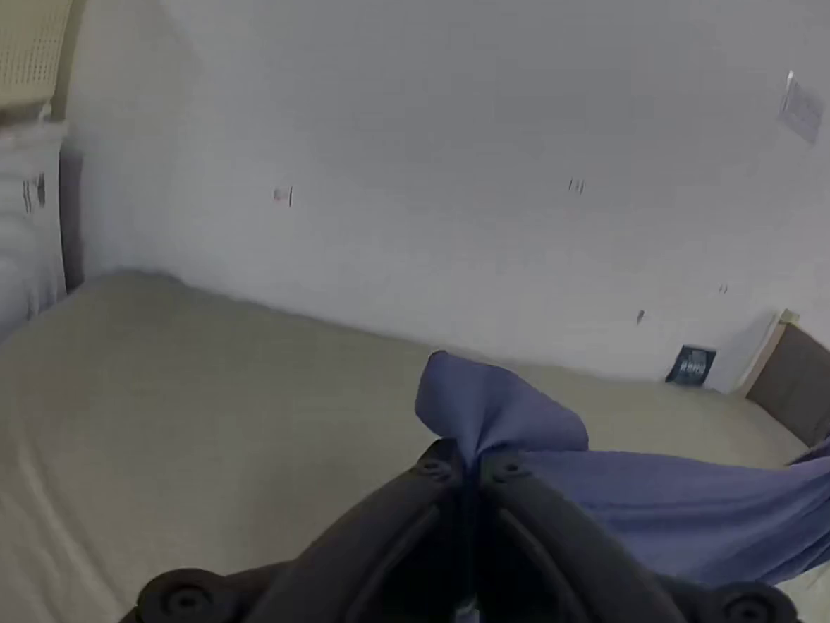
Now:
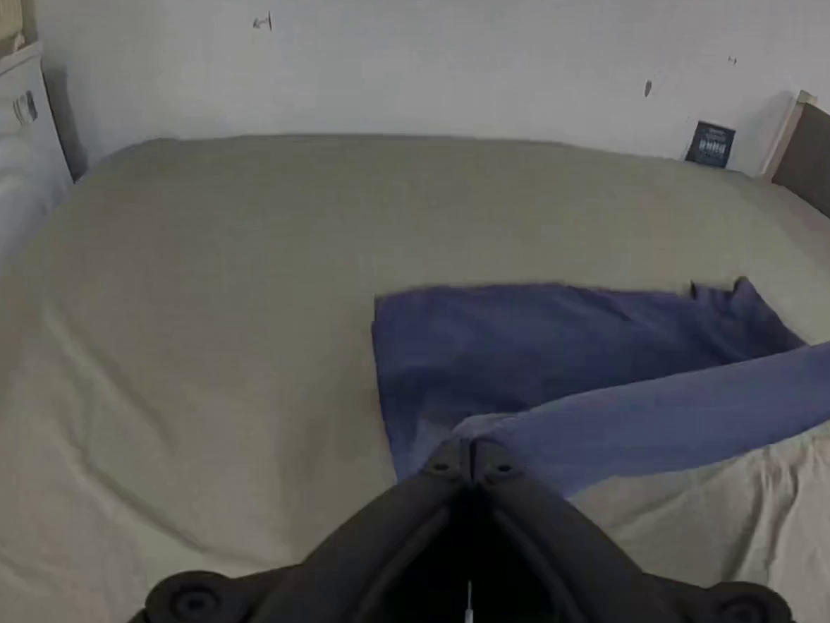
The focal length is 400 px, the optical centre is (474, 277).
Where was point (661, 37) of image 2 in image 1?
[660, 268]
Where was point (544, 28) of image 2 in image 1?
[552, 255]
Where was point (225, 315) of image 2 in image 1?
[209, 544]
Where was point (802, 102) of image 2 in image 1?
[784, 322]
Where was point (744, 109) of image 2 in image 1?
[728, 330]
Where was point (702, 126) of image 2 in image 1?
[686, 349]
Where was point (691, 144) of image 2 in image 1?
[672, 367]
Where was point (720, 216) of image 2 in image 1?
[694, 454]
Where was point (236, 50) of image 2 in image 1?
[249, 210]
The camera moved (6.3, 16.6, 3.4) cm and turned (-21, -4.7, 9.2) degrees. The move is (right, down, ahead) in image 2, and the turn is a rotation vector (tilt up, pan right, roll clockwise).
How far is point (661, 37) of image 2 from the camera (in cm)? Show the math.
Match in image 1: (660, 268)
Lens distortion: too large to triangulate
Depth by eye ~ 87.4 cm
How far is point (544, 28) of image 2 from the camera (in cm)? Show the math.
Match in image 1: (552, 255)
Lens distortion: too large to triangulate
Depth by eye ~ 83.8 cm
